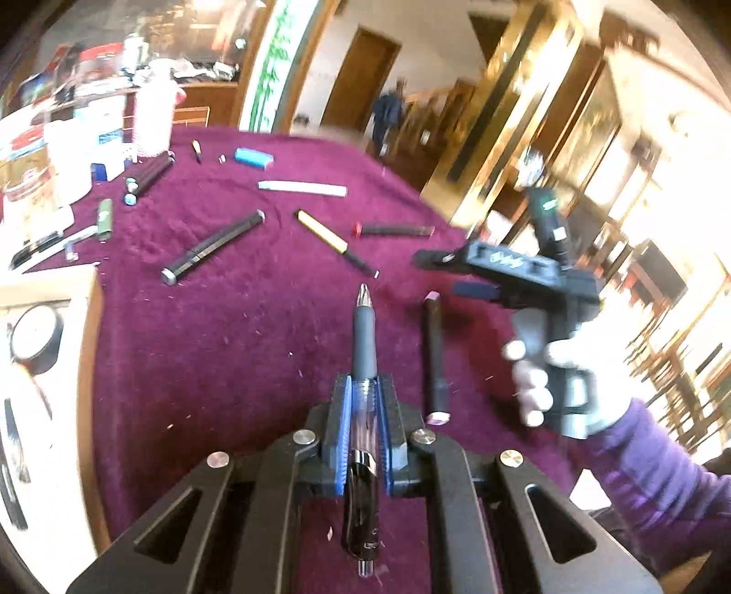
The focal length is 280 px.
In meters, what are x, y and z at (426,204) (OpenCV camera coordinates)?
(0.124, -0.201, 0.519)

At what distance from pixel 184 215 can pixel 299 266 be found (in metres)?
0.16

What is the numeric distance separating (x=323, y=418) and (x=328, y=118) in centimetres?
526.8

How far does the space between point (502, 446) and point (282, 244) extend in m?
0.30

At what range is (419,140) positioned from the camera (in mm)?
3171

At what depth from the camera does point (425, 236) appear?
0.43 meters

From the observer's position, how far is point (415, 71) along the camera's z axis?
11.899ft

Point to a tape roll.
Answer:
(34, 334)

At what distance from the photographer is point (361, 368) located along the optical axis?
122 mm

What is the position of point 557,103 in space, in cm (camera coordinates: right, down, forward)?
(204.8, -215.1, 182.7)

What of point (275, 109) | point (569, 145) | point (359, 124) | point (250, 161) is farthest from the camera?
point (359, 124)

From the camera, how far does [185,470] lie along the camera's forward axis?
0.12 meters

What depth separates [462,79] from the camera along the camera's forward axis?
11.555 feet

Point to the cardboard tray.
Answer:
[87,347]

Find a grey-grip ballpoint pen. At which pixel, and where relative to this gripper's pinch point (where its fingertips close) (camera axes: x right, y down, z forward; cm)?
[364,338], offset (0.1, -1.9, 0.5)

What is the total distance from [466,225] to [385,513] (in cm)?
239.6

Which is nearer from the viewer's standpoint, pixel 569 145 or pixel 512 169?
pixel 512 169

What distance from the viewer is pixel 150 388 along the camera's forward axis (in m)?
0.14

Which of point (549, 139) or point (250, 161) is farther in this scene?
point (549, 139)

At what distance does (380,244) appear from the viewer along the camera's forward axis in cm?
36.4
